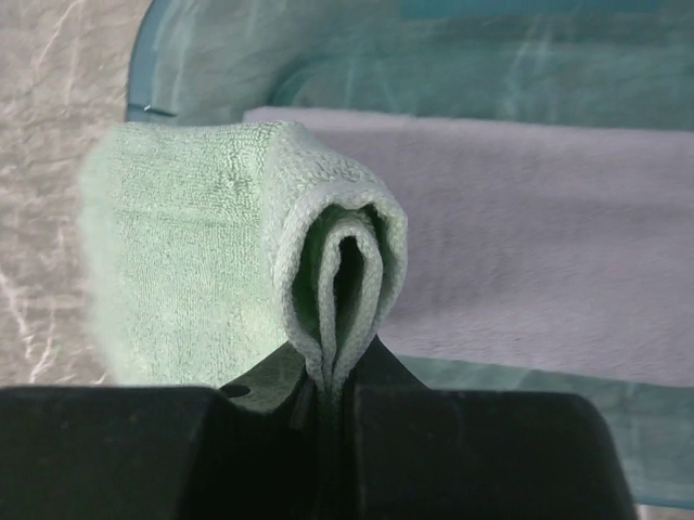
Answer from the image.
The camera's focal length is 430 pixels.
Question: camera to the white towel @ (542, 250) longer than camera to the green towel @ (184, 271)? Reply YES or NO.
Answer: YES

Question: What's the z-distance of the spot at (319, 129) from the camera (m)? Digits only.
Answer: 0.230

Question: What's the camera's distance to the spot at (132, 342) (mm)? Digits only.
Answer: 202

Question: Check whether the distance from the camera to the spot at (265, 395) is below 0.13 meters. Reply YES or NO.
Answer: YES

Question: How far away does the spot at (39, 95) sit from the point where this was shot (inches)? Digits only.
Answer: 11.4

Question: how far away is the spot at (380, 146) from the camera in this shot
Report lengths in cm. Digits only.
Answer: 21.8

